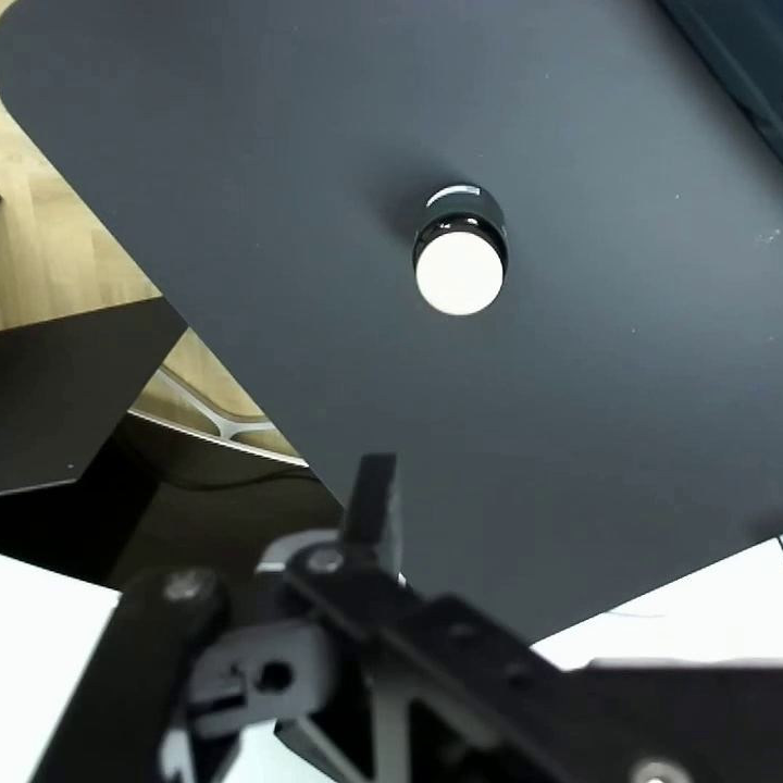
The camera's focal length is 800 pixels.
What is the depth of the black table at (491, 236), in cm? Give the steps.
Physical size ≈ 43.5 cm
Endpoints: (278, 424), (693, 59)
Size in the image = √((693 − 278)² + (424 − 59)²) = 553 px
Distance from the camera = focal length × physical size / size in the image = 800 × 43.5 / 553 = 62.9 cm
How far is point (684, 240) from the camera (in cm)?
61.3
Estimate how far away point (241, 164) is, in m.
0.588
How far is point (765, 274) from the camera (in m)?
0.625
